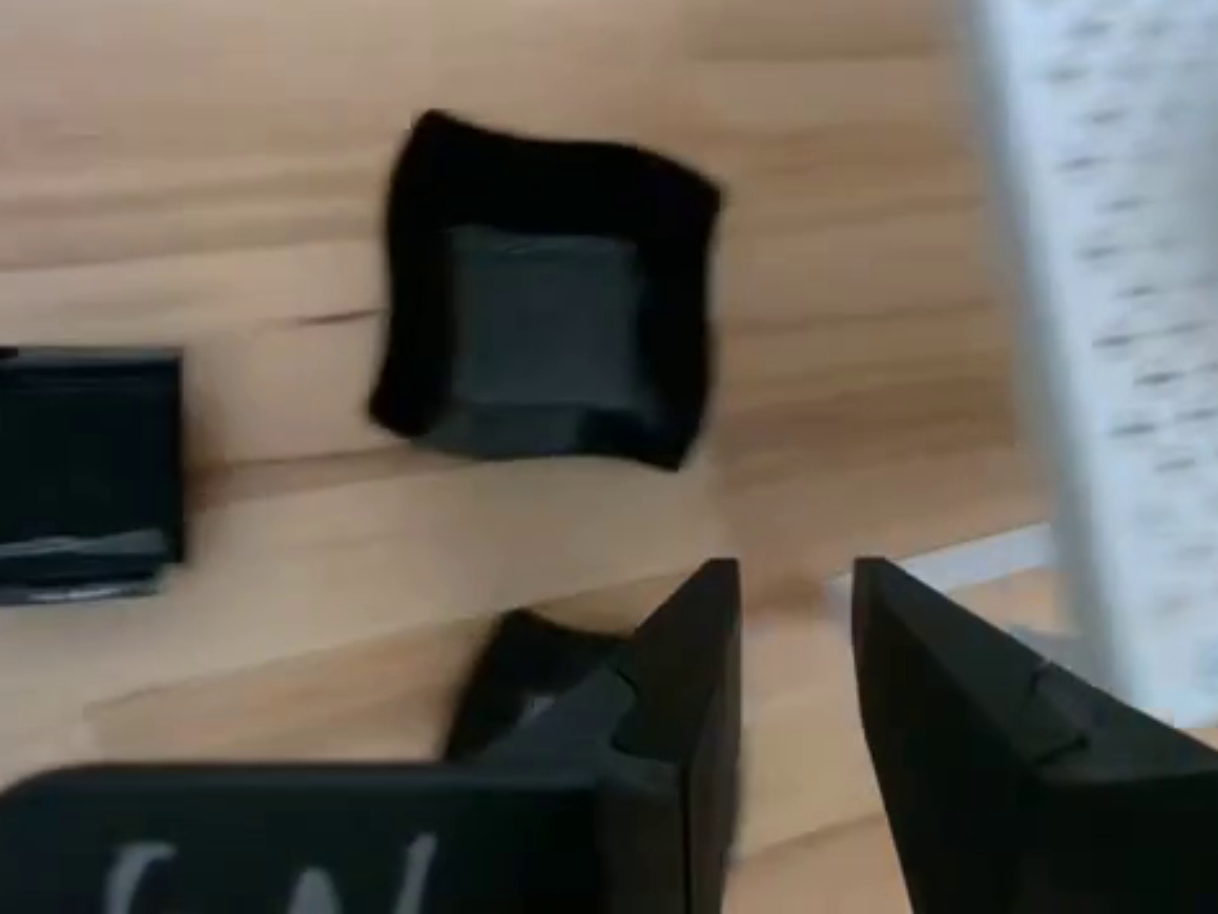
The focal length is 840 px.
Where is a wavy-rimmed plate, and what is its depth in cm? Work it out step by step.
Pixel: (548, 293)
Endpoints: (386, 279), (708, 307)
Size in the image = √((708 − 386)² + (307 − 279)²) = 323 px
Physical size ≈ 9.6 cm
Distance from the camera = focal length × physical size ÷ size in the image = 840 × 9.6 ÷ 323 = 25.0 cm
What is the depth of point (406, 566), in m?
0.239
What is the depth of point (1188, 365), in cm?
15.3
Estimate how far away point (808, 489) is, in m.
0.277
